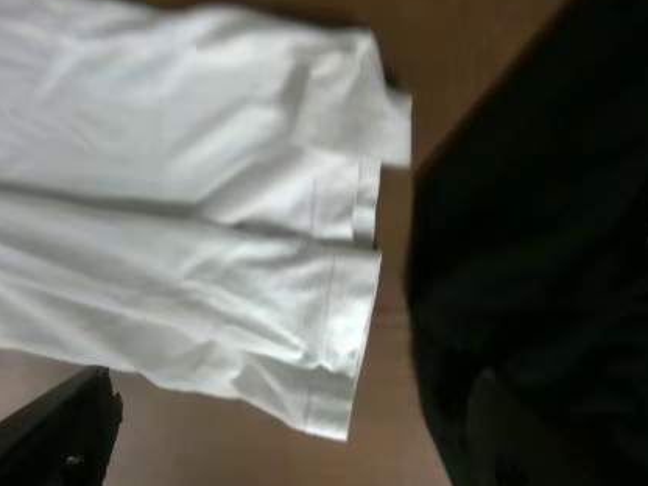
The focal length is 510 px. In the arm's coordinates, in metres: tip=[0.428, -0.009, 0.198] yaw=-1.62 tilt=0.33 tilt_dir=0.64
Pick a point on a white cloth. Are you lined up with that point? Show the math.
White cloth: at (89, 158)
Spot straight below the gripper: (369, 209)
Offset right in the picture ≈ -0.182 m
Offset up in the picture ≈ 0.027 m
Picture right, in the arm's axes = (cos(yaw), sin(yaw)) = (cos(-1.62), sin(-1.62)) = (-0.049, -0.999)
Picture up, in the arm's axes = (-sin(yaw), cos(yaw)) = (0.999, -0.049)
Move = offset right × picture right + offset up × picture up = -0.182 × (-0.049, -0.999) + 0.027 × (0.999, -0.049) = (0.036, 0.180) m
New position = tip + move = (0.428, -0.009) + (0.036, 0.180) = (0.464, 0.171) m
Distance to move = √(0.036² + 0.180²) = 0.184 m
Lined up (within 0.02 m)? 0.184 ≥ 0.02, so no
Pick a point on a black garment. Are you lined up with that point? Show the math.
Black garment: at (633, 334)
Spot straight below the gripper: (369, 209)
Offset right in the picture ≈ 0.136 m
Offset up in the picture ≈ -0.056 m
Picture right, in the arm's axes = (cos(yaw), sin(yaw)) = (cos(-1.62), sin(-1.62)) = (-0.049, -0.999)
Picture up, in the arm's axes = (-sin(yaw), cos(yaw)) = (0.999, -0.049)
Move = offset right × picture right + offset up × picture up = 0.136 × (-0.049, -0.999) + (-0.056) × (0.999, -0.049) = (-0.063, -0.133) m
New position = tip + move = (0.428, -0.009) + (-0.063, -0.133) = (0.365, -0.142) m
Distance to move = √((-0.063)² + (-0.133)²) = 0.147 m
Lined up (within 0.02 m)? 0.147 ≥ 0.02, so no
